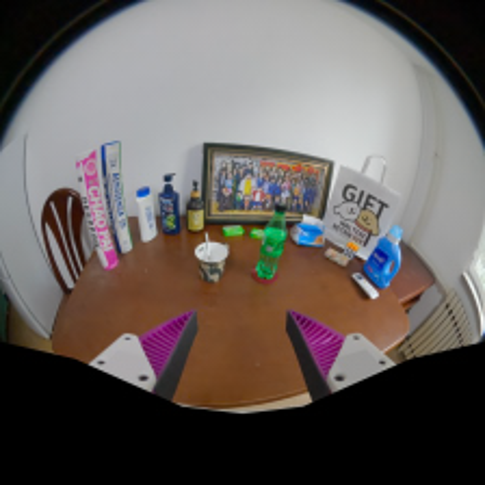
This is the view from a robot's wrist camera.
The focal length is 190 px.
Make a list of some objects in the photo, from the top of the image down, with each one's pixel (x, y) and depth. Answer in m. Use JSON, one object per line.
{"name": "blue white long box", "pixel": [111, 152], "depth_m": 0.407}
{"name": "framed group photo", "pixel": [241, 182], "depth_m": 0.787}
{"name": "white shampoo bottle", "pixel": [143, 195], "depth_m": 0.587}
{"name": "dark blue pump bottle", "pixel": [167, 200], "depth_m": 0.645}
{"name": "brown pump bottle", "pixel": [195, 204], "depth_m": 0.703}
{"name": "white gift bag", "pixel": [360, 208], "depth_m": 0.687}
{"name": "pink long box", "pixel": [96, 217], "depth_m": 0.422}
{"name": "green plastic bottle", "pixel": [276, 232], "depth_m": 0.494}
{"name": "blue tissue pack", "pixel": [306, 234], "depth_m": 0.766}
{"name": "paper cup", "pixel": [213, 256], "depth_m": 0.575}
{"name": "blue detergent bottle", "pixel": [382, 265], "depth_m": 0.585}
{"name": "white remote control", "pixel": [358, 278], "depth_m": 0.622}

